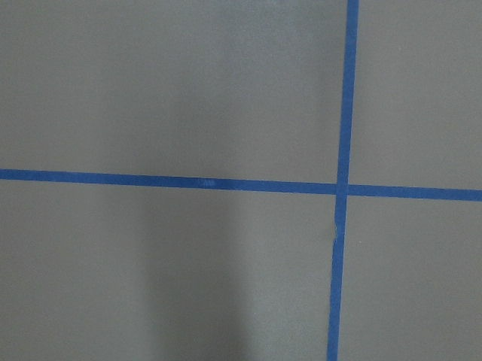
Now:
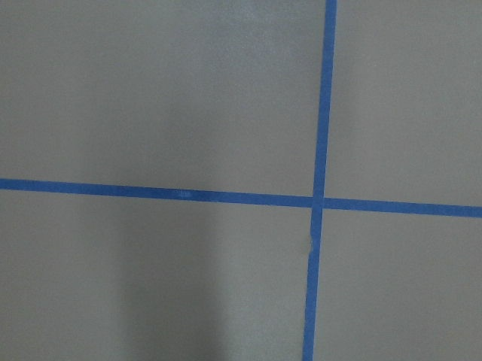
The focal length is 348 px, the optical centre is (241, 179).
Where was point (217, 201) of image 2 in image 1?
[240, 189]
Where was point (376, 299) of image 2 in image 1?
[402, 285]
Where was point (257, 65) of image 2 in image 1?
[278, 52]
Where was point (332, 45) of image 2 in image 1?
[355, 29]
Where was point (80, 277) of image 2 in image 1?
[109, 264]
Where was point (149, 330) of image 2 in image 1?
[176, 316]
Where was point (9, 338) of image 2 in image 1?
[43, 323]
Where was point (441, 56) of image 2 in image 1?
[469, 37]
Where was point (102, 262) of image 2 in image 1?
[129, 250]
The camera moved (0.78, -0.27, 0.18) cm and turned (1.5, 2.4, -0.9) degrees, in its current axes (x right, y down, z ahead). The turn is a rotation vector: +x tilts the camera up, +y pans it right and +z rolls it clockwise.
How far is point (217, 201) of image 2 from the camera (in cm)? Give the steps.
Same point in image 1: (240, 189)
Lens distortion: small
Corrected for the turn = (240, 189) rotated by (-1.5, -2.4, 0.9) degrees = (225, 198)
Parallax in x = 225 − 217 = 8 px, too small to triangulate
Depth by eye ≈ 31.9 cm
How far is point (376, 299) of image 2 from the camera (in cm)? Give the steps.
Same point in image 1: (402, 285)
Lens distortion: small
Corrected for the turn = (402, 285) rotated by (-1.5, -2.4, 0.9) degrees = (384, 295)
Parallax in x = 384 − 376 = 8 px, too small to triangulate
Depth by eye ≈ 31.9 cm
